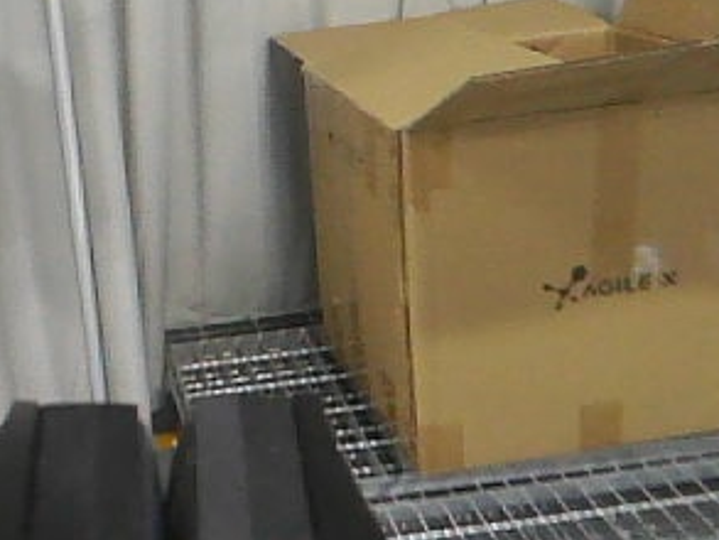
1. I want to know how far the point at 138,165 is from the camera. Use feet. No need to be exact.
6
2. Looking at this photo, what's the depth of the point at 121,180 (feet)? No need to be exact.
6
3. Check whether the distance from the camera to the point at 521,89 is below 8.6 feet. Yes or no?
yes
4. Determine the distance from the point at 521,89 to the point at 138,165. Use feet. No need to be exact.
3
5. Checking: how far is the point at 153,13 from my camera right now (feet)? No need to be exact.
6
